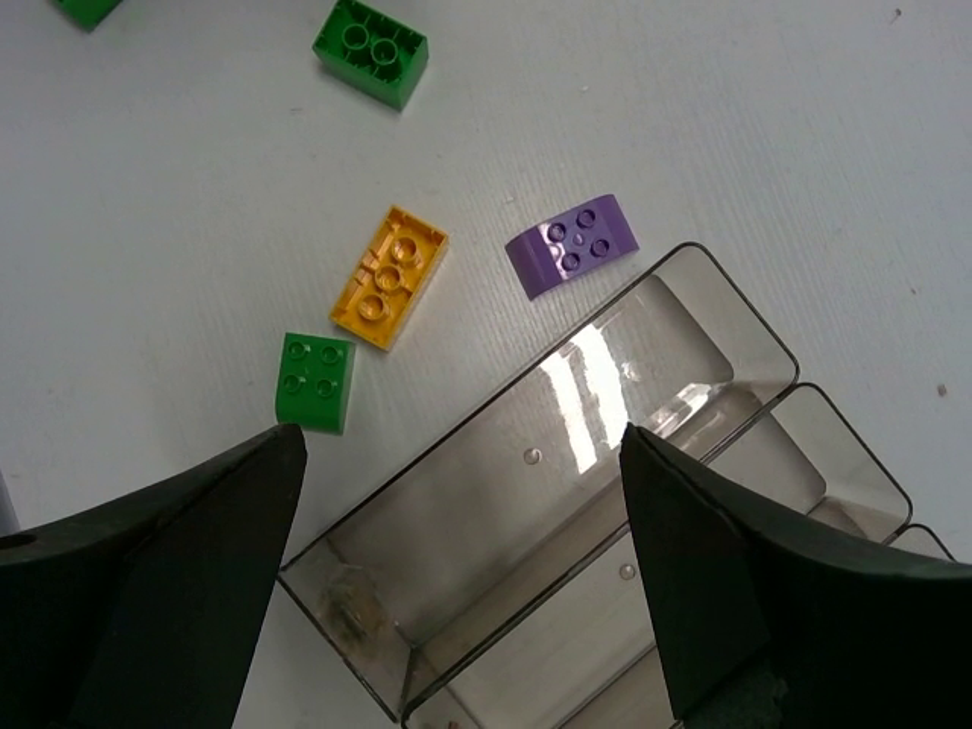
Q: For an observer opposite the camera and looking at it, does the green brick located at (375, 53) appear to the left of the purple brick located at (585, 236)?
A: no
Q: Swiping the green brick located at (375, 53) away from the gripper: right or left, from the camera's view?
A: left
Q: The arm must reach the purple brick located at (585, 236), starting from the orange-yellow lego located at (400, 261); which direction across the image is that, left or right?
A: right
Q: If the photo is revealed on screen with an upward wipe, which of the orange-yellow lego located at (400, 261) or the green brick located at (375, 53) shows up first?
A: the orange-yellow lego
